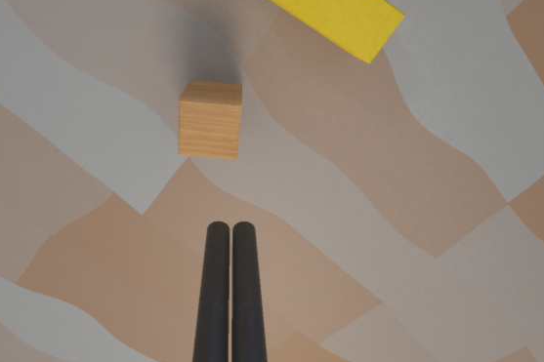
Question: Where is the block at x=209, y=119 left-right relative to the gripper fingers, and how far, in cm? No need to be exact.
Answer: 1 centimeter to the left.

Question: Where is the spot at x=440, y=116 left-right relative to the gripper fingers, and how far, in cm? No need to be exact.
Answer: 12 centimeters to the right.

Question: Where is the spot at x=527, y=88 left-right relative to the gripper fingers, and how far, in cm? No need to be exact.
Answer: 17 centimeters to the right.

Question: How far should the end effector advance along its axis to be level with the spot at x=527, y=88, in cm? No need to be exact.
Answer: Approximately 9 centimeters.

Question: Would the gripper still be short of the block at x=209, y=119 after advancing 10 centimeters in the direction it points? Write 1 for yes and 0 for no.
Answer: 0

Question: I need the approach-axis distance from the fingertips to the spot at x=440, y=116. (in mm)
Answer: Approximately 92 millimeters.

